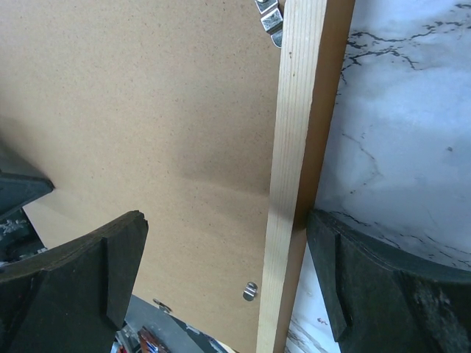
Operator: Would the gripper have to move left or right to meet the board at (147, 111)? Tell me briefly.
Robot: From what I can see, left.
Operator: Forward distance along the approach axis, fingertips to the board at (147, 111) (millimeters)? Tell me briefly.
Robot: 53 millimeters in the pointing direction.
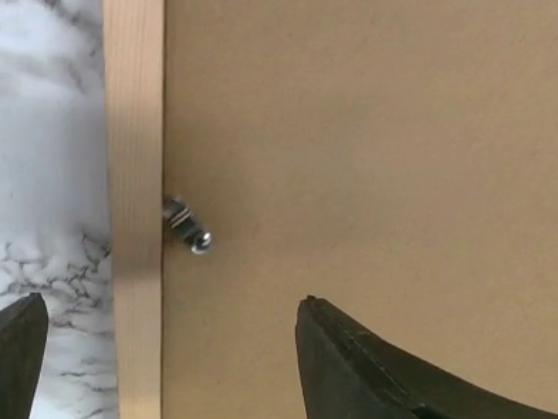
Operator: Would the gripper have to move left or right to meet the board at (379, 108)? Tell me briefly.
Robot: From what I can see, right.
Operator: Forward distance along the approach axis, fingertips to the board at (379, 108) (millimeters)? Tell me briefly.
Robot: 62 millimeters in the pointing direction.
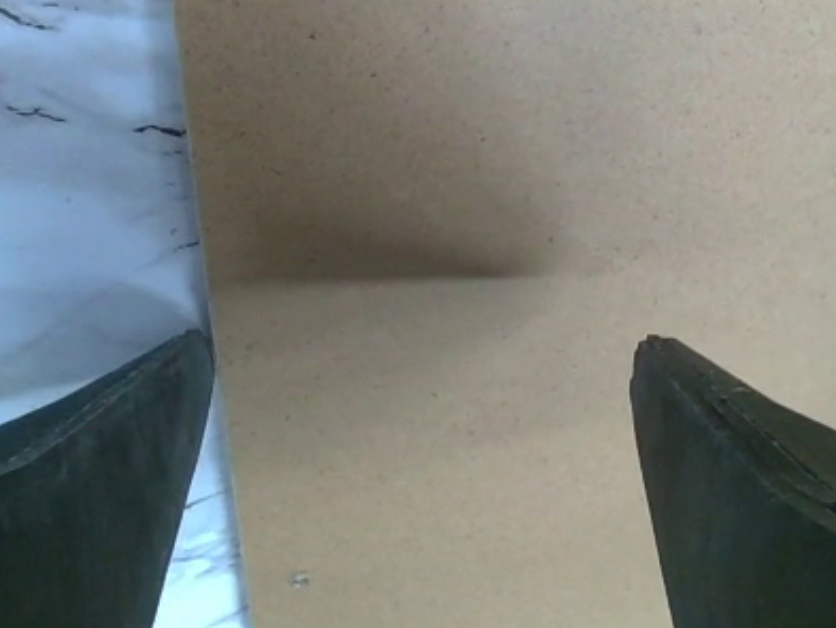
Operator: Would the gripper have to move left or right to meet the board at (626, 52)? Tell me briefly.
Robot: From what I can see, right.
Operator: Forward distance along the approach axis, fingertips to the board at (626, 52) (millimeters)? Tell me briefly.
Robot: 39 millimeters in the pointing direction.
